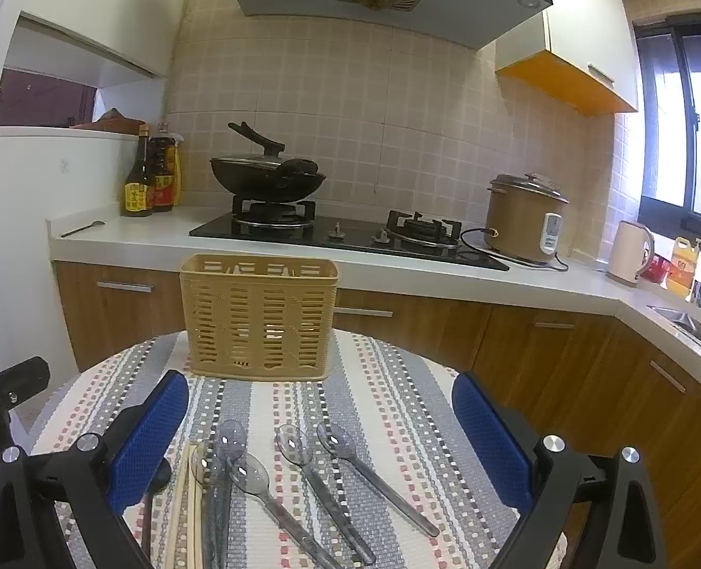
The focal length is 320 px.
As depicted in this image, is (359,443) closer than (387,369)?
Yes

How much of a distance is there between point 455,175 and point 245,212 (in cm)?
76.6

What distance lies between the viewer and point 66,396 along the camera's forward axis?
264 millimetres

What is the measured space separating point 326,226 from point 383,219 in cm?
35.2

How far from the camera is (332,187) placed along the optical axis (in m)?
1.084

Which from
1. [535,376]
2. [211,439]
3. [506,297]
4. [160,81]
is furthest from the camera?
[160,81]

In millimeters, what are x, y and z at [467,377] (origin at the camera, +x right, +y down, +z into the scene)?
(40, 31, 101)

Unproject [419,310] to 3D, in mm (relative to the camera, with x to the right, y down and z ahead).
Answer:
(136, 51, 621)

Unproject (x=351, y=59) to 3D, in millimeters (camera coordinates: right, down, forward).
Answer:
(20, -790, 927)

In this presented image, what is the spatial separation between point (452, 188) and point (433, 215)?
128 millimetres

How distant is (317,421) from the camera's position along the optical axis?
33.5 cm

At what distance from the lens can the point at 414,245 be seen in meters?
0.761

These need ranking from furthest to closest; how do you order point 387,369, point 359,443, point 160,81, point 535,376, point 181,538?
point 160,81
point 535,376
point 387,369
point 359,443
point 181,538

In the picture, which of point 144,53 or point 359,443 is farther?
point 144,53

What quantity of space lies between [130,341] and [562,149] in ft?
5.499

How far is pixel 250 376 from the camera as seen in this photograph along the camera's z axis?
1.255ft

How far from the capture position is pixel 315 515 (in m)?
0.224

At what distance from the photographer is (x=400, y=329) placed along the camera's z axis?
24.88 inches

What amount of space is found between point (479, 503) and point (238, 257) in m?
0.400

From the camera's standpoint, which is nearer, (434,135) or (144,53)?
(144,53)

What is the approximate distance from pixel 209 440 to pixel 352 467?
14.9 cm

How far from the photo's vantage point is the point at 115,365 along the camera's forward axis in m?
0.344

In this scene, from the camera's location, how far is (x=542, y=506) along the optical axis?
0.046 metres
